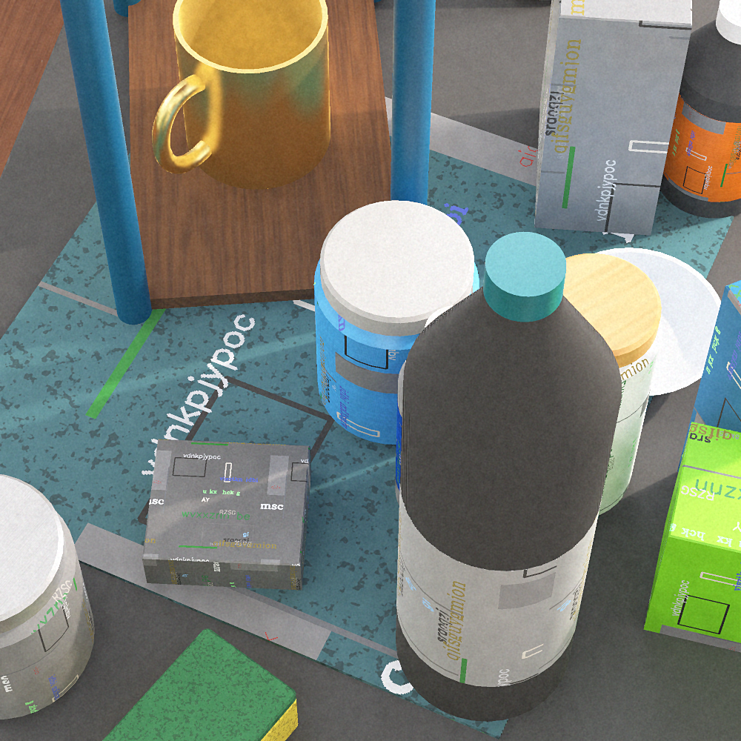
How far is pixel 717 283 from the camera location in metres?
1.091

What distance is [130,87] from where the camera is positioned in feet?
3.800

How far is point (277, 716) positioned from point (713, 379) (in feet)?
0.872

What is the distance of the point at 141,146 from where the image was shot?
1.132m

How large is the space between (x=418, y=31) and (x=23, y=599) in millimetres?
319

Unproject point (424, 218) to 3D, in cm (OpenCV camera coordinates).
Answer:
(2.7, -7.7, 96.8)

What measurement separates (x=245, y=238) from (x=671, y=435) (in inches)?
10.44

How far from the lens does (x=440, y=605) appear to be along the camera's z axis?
853 mm

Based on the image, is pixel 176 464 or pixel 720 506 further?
pixel 176 464

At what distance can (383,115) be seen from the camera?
45.11 inches

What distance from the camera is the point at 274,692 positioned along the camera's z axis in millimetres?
909

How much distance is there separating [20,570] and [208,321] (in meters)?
0.242

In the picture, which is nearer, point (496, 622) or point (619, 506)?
point (496, 622)

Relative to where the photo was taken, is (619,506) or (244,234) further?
(244,234)

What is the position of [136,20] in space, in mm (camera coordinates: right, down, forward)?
(-145, -217, 1190)

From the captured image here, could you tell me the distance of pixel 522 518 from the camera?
2.536 feet

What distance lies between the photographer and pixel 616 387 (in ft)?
2.503
